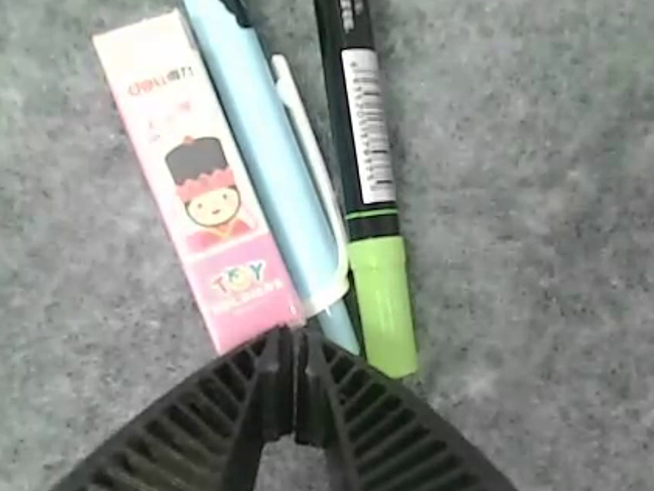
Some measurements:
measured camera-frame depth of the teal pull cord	Teal pull cord not found.
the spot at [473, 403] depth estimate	137 millimetres.
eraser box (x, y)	[196, 179]
